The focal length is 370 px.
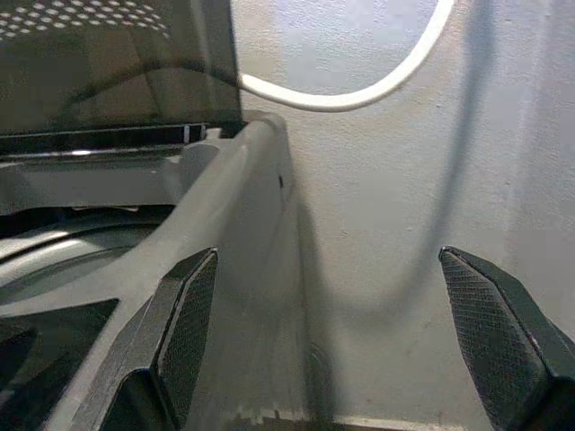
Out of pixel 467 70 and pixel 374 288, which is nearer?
pixel 467 70

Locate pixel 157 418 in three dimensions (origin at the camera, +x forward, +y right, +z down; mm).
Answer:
(72, -26, 41)

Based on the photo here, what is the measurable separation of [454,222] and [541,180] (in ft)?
0.40

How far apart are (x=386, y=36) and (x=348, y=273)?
0.35m

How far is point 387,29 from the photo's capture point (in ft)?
1.49

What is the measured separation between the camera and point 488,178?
1.663 feet

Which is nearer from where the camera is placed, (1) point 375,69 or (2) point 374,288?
(1) point 375,69

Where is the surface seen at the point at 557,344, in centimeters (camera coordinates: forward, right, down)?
(7.0, 5.2, 2.6)

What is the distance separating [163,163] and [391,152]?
0.32m

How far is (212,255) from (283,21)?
44.7cm

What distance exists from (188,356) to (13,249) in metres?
0.43

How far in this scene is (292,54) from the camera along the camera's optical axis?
1.593 feet

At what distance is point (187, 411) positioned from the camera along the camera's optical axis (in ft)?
0.27

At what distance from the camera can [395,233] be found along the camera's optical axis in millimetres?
559

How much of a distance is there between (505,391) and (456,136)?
48.0cm

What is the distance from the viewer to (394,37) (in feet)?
1.49

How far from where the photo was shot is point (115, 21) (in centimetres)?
34.8

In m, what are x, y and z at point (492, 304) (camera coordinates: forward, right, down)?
(0.085, 0.048, 0.022)

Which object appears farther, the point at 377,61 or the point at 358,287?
the point at 358,287

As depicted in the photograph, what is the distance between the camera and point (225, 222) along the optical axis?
211 millimetres

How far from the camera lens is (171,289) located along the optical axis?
0.278 ft
